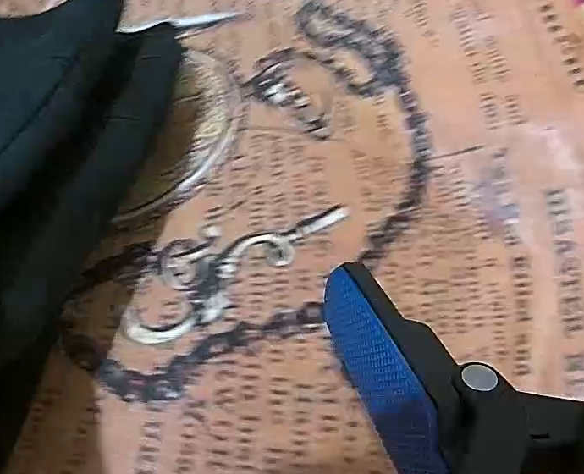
> Give the depth of the spot at (222, 71) relative to the camera. Reply in plain English.
254 mm from the camera.
> How far away from the viewer does the spot at (227, 193) sit? Reply in plain English.
Roughly 206 mm from the viewpoint.
> How far is the spot at (222, 71) from the spot at (517, 98)? Reply in plain English.
roughly 153 mm
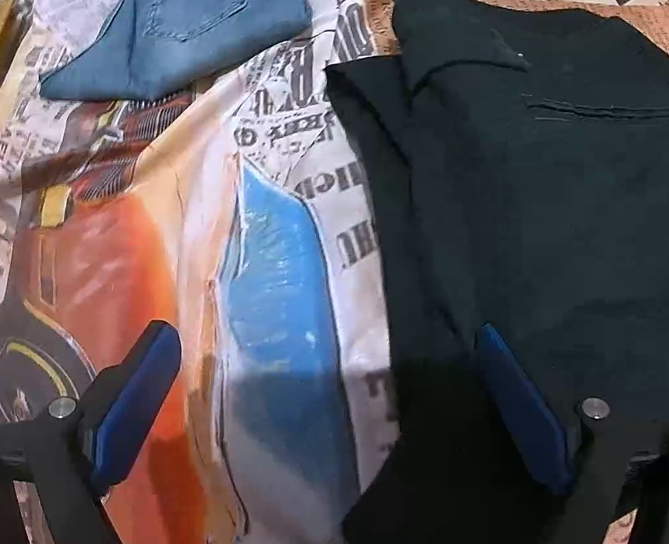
> Give the depth of the spot at (95, 22) relative to the camera. Reply in plain English.
295 mm from the camera.
> How far away from the viewer does the spot at (401, 485) sit? Reply in plain English.
Roughly 109 mm from the viewpoint.
> How far is the spot at (231, 61) from the spot at (298, 14)? Reply in plain English.
roughly 62 mm
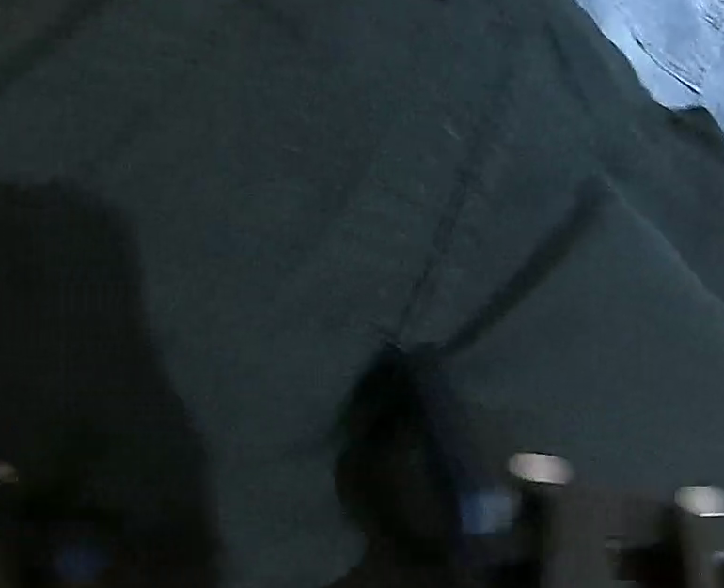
> Give the depth of the spot at (39, 298) relative to the camera. Reply in plain English.
88 mm from the camera.
> How far away from the viewer does the spot at (36, 34) sit? Reply in plain English.
Roughly 88 mm from the viewpoint.
> How far is the spot at (643, 32) from the spot at (127, 161)? Reply in plain English.
roughly 294 mm
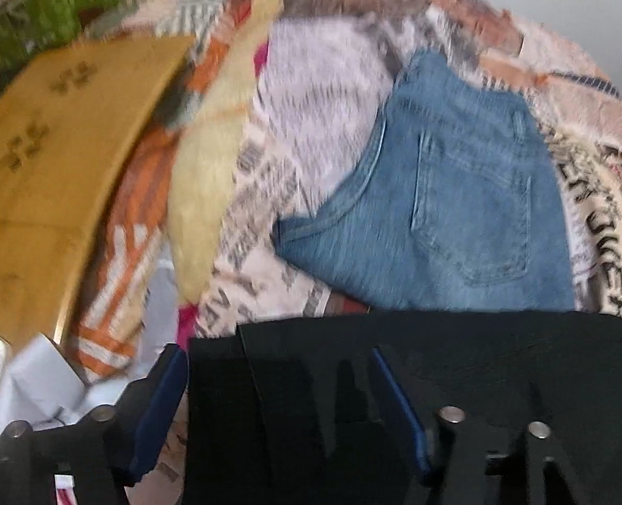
> Give the depth of the spot at (115, 430) relative to the camera. Reply in plain English.
60 mm from the camera.
> How far away from the viewer does the spot at (5, 312) sit? Reply in plain English.
Roughly 178 mm from the viewpoint.
> How far is the spot at (388, 397) from the spot at (5, 312)? Reply in plain English.
roughly 297 mm
